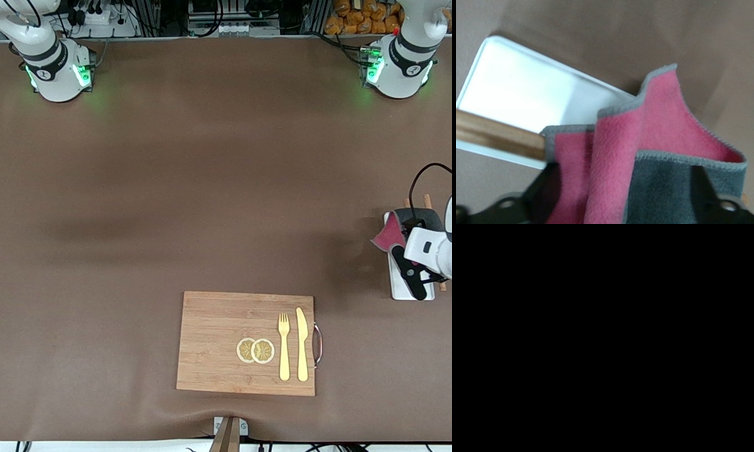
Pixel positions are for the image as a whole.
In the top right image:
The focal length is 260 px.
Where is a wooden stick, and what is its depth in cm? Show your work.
Pixel: (479, 129)
Edges: (481, 145), (488, 119)
Span in pixels = √((488 - 481)² + (145 - 119)²) = 27 px
True span ≈ 1.4 cm
Depth = focal length · true span / span in pixels = 260 · 1.4 / 27 = 13.5 cm
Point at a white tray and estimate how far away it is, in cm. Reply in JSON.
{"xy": [526, 81], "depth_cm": 22.3}
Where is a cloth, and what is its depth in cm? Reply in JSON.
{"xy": [653, 142], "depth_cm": 18.8}
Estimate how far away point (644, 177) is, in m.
0.17
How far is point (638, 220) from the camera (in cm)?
16.7
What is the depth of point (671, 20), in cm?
25.0
